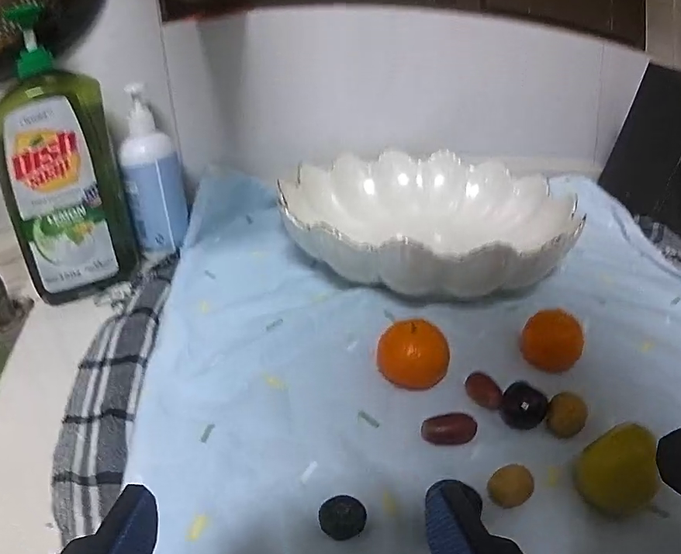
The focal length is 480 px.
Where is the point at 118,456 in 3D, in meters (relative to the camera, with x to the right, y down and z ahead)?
(-0.128, 0.101, 0.239)

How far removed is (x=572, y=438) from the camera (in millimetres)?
249

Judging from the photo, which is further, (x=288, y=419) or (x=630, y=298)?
(x=630, y=298)

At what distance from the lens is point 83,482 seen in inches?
8.67

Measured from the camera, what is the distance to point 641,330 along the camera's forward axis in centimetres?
34.3

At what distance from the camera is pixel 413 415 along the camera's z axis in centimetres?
27.0

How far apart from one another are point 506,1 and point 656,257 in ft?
1.305

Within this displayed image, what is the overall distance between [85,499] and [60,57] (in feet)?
1.435

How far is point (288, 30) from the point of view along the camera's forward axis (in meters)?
0.470

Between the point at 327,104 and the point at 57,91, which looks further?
the point at 327,104

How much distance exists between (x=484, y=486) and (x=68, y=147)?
40.3cm

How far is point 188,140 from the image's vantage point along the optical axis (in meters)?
0.494

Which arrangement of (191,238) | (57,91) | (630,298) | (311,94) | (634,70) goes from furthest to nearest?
(634,70), (311,94), (191,238), (630,298), (57,91)

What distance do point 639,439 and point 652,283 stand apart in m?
0.295

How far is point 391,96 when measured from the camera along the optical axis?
538 millimetres

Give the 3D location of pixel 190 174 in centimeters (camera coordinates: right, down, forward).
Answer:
(-16.5, -12.0, 51.2)

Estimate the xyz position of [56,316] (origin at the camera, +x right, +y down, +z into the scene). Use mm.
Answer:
(-268, 29, 394)

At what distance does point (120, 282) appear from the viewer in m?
0.433

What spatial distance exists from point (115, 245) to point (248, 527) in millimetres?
315

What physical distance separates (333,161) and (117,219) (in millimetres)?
257

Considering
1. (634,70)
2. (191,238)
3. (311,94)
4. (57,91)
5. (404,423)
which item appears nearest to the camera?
(404,423)

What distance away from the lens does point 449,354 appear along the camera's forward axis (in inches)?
11.71

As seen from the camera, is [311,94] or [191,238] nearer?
[191,238]
